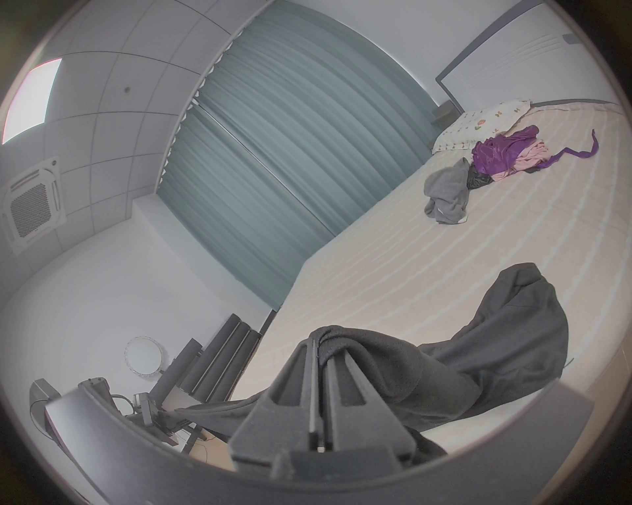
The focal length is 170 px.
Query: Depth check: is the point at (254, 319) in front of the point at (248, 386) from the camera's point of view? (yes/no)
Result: No.
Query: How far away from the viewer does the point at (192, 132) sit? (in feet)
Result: 5.3 feet.
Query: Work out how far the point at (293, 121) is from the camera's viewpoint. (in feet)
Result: 4.6 feet.
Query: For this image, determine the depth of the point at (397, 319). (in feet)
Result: 1.2 feet.
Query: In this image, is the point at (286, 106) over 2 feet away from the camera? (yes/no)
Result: Yes.
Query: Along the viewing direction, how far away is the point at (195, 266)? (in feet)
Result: 7.0 feet.
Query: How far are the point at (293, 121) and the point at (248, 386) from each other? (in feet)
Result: 6.7 feet.
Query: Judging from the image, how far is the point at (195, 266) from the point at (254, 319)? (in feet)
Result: 3.8 feet.
